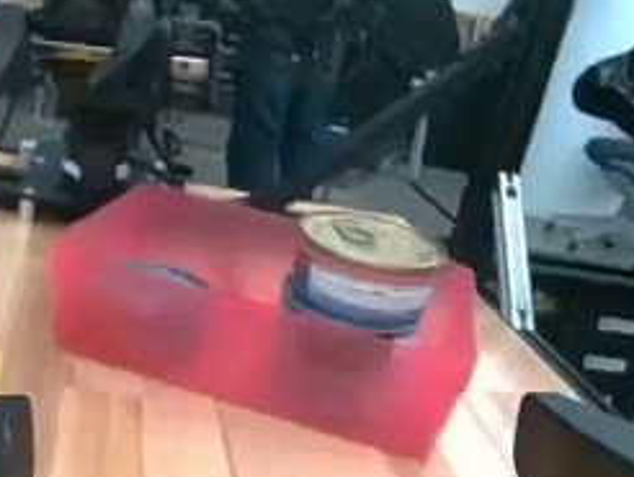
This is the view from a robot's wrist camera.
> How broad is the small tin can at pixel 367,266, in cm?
7.5cm, roughly.
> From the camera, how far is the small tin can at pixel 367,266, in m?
Maybe 0.453m.
